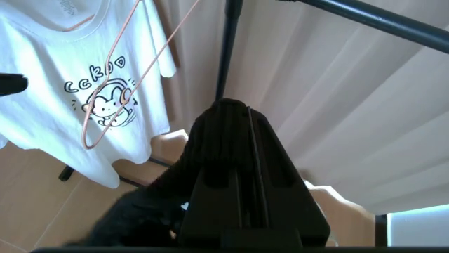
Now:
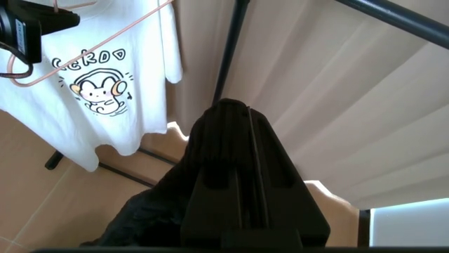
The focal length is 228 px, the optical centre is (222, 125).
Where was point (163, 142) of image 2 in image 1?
[172, 150]
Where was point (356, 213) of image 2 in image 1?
[372, 218]
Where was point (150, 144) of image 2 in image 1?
[160, 153]
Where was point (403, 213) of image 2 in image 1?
[420, 217]
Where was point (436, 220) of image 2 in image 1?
out of view
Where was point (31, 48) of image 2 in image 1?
moved
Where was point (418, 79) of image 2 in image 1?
[423, 79]
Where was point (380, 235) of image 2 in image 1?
[398, 239]
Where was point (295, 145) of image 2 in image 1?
[302, 149]
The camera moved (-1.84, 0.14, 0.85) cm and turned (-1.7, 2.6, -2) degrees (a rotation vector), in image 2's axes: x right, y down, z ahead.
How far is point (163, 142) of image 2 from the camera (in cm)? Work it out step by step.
Same point in image 1: (172, 150)
Lens distortion: small
Corrected for the turn = (172, 150) rotated by (1.7, -2.6, 2) degrees = (160, 141)
Disparity in x = 160 − 163 = -3 px, too small to triangulate
Estimated depth ≈ 131.8 cm
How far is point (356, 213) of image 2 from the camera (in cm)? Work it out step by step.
Same point in image 1: (372, 218)
Lens distortion: small
Corrected for the turn = (372, 218) rotated by (1.7, -2.6, 2) degrees = (353, 213)
Disparity in x = 353 − 356 = -3 px, too small to triangulate
Estimated depth ≈ 135.0 cm
